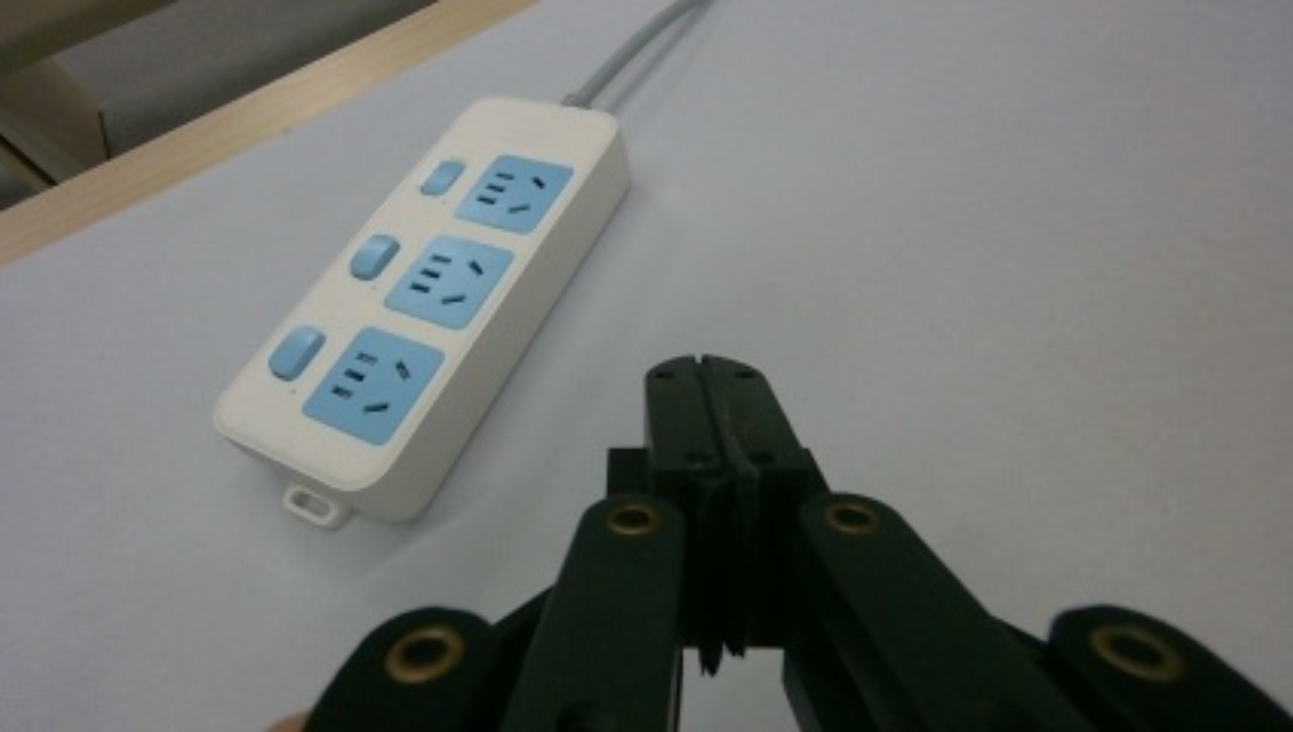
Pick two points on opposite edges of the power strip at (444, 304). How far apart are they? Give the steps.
Actual size ≈ 17.5 cm
Endpoints: (284, 497), (602, 115)
Apparent size = √((602 − 284)² + (497 − 115)²) = 497 px
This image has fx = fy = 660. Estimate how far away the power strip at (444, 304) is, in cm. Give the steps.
Distance = focal length × actual size ÷ apparent size = 660 × 17.5 ÷ 497 = 23.2 cm
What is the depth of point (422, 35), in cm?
41.5
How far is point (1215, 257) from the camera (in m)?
0.217
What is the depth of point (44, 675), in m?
0.196
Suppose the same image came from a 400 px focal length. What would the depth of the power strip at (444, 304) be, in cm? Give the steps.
Distance = focal length × actual size ÷ apparent size = 400 × 17.5 ÷ 497 = 14.1 cm
